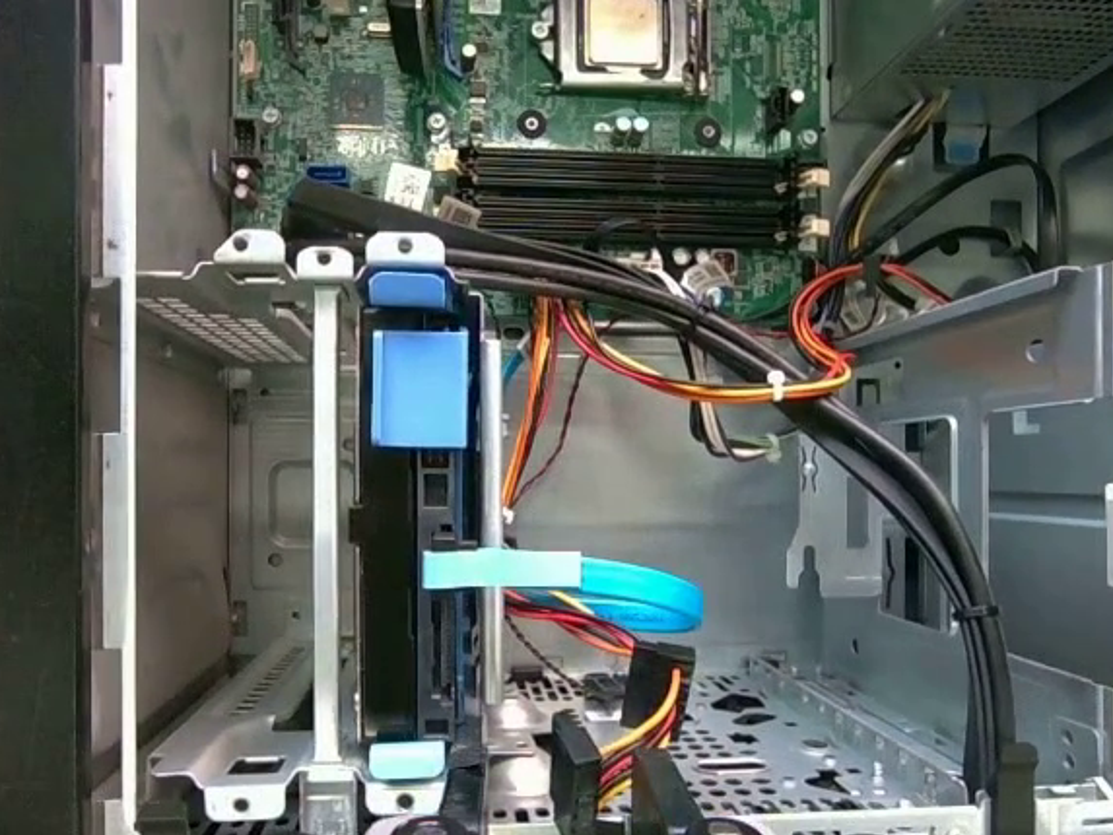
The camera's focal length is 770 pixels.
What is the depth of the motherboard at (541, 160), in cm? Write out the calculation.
Physical size ≈ 24.0 cm
Edges: (230, 160), (814, 160)
Size in pixels = 814 − 230 = 584 px
Distance = focal length × physical size ÷ size in pixels = 770 × 24.0 ÷ 584 = 31.6 cm
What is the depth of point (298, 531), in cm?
32.1
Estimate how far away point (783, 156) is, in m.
0.324
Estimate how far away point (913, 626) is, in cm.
26.5
